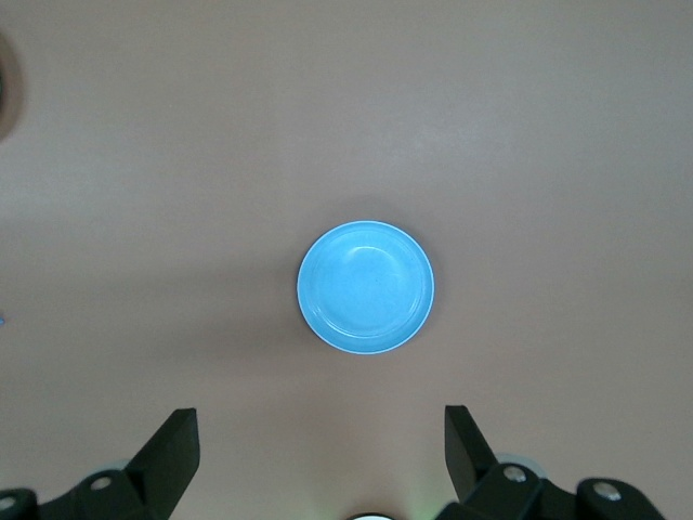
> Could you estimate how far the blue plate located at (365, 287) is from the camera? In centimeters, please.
Its depth is about 62.5 centimeters.
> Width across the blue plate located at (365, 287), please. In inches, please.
roughly 7.8 inches
